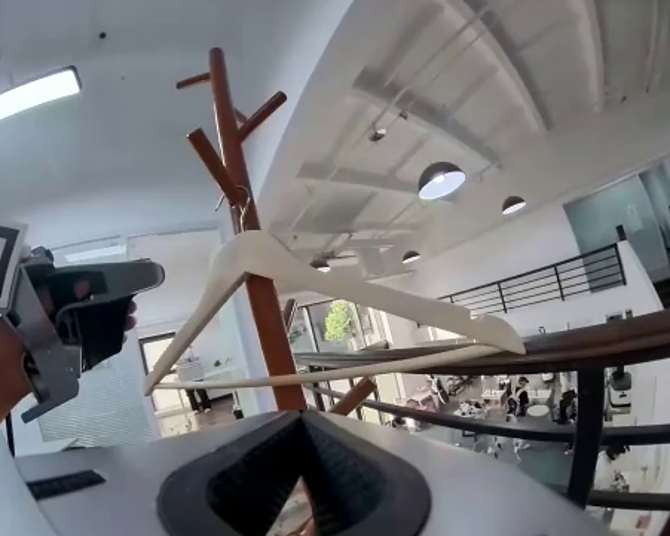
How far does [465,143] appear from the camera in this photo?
3.692m

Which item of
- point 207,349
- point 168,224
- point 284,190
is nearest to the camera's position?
point 284,190

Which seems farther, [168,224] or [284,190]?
[168,224]

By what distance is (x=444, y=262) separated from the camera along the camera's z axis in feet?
19.345

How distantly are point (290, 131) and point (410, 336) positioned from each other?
6.970 meters

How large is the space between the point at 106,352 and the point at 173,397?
4.381 m

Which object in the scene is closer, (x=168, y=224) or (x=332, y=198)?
(x=168, y=224)

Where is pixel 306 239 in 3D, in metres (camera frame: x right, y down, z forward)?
(-0.640, -0.660, 5.167)

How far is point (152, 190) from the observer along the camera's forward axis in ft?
5.925

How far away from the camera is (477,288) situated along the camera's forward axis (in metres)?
5.172

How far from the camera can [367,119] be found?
2.815 metres

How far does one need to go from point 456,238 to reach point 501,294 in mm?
1685

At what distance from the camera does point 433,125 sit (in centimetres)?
310.1

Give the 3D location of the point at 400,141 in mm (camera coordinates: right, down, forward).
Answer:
(1056, -2000, 3388)

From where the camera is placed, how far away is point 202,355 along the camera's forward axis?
319.5 centimetres

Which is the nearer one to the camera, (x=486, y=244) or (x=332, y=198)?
(x=332, y=198)

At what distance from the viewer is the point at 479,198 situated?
15.347 ft

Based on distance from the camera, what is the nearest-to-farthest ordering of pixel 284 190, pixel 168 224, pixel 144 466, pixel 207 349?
pixel 144 466, pixel 284 190, pixel 168 224, pixel 207 349

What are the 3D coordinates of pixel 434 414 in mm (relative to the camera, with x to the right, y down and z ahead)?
(345, 470, 625)

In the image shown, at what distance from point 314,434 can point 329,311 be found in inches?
240.15

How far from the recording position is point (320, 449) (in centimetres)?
7.8

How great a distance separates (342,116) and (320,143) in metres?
0.478

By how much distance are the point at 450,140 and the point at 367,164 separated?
149.2 centimetres
